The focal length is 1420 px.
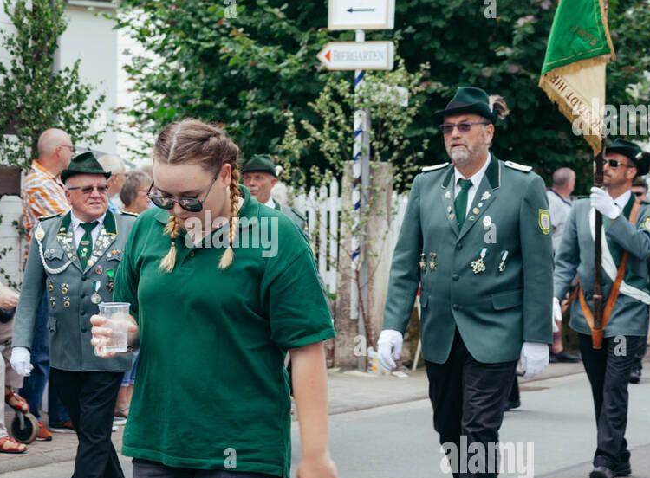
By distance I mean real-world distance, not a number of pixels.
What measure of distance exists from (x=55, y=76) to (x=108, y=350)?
1024cm

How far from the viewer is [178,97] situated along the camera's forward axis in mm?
18670

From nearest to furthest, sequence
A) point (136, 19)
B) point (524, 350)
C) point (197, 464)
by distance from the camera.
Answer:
point (197, 464) < point (524, 350) < point (136, 19)

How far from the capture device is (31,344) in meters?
7.72

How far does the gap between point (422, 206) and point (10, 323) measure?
4.62 meters

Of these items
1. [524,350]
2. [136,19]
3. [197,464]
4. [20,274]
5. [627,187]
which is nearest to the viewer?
[197,464]

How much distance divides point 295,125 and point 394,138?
2412 millimetres

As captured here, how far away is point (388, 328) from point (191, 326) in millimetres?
2952

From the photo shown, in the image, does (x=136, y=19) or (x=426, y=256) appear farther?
(x=136, y=19)

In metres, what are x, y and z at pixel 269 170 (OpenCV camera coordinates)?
(-0.40, -0.50, 10.25)

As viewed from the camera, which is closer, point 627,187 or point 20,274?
point 627,187

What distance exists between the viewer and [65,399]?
24.9ft

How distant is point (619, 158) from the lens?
29.9 ft

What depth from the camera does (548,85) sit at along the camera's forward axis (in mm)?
8996

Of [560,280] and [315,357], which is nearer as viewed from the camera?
[315,357]

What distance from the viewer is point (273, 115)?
55.8 ft

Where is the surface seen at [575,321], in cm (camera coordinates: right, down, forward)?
(160, 53, 924)

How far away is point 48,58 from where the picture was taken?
14009 millimetres

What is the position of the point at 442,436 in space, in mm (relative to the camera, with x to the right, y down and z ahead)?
(567, 958, 6917)

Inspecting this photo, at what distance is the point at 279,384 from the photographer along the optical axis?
13.5ft

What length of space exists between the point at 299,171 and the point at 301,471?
12.8 metres

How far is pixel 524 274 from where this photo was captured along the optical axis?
6828 mm

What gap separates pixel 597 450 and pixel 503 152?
9305 mm
